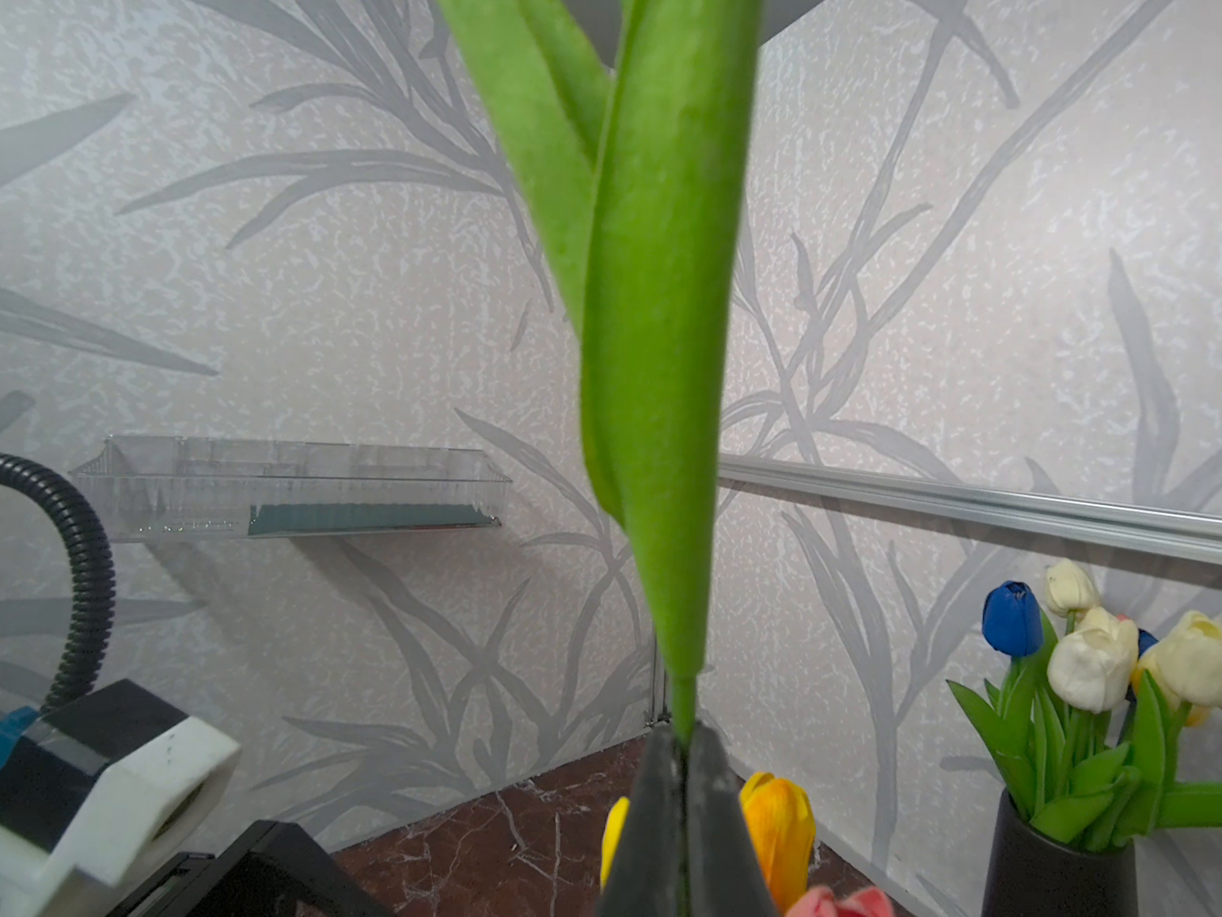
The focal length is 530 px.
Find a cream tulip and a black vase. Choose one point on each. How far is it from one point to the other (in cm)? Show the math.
Cream tulip: pixel (1094, 657), depth ≈ 29.6 cm
Black vase: pixel (1046, 879), depth ≈ 32.5 cm
Offset across the image ≈ 13.7 cm
Depth offset = 32.5 - 29.6 = 2.9 cm
Straight-line distance = sqrt(offset across the image^2 + depth offset^2) = sqrt(13.7^2 + 2.9^2) = 14.0 cm
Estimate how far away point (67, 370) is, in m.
0.491
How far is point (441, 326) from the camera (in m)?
0.679
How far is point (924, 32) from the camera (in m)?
0.566
